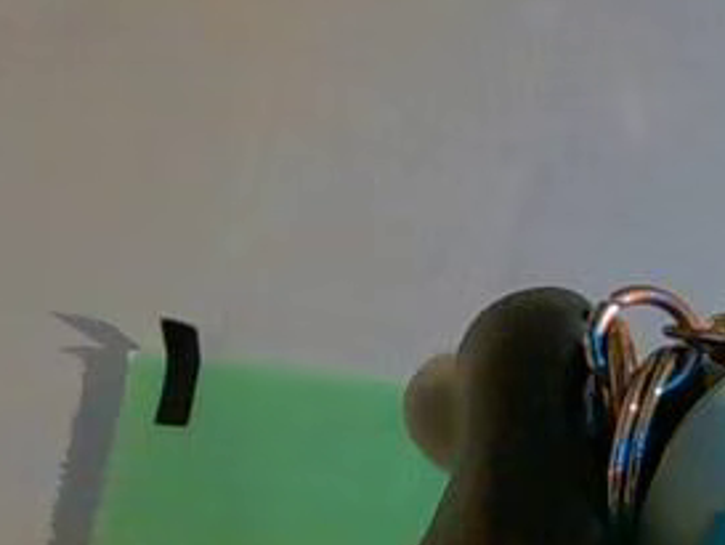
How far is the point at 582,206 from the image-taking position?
0.377 metres

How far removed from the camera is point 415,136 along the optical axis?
1.371 ft

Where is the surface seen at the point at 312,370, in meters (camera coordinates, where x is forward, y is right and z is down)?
(0.414, -0.018, 0.038)

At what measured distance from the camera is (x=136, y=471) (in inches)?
17.44

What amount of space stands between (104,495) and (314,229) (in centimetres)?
13.7

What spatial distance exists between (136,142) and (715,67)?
0.253m

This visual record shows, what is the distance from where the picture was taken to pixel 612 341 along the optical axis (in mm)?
79

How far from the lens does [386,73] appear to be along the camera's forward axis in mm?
432

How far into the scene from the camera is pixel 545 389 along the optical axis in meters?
0.074

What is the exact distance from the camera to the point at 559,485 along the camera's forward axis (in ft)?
0.216

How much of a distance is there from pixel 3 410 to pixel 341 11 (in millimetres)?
224

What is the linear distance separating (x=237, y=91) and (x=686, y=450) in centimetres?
41.7

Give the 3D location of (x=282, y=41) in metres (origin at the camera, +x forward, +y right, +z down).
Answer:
(0.461, -0.032, -0.097)

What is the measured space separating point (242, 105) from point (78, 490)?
17.2 cm

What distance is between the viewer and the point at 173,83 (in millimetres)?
485

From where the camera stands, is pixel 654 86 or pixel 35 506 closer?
pixel 654 86

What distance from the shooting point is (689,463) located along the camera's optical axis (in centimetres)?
6.4

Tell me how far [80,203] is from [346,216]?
0.135 metres

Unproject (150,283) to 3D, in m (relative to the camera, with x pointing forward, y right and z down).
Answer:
(0.462, -0.086, 0.005)
